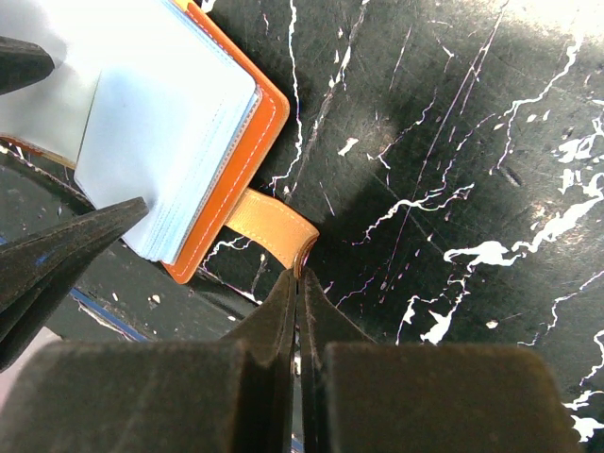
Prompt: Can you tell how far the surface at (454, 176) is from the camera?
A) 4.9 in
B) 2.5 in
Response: A)

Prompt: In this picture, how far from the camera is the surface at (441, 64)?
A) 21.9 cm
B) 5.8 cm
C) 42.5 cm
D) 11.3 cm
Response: D)

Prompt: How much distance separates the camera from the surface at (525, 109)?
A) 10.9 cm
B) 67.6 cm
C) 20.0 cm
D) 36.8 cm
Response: A)

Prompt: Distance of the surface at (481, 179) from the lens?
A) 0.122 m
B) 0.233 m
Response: A)

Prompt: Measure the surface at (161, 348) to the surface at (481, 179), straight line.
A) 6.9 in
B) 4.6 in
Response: B)

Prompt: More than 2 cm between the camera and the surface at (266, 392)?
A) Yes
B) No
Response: A)

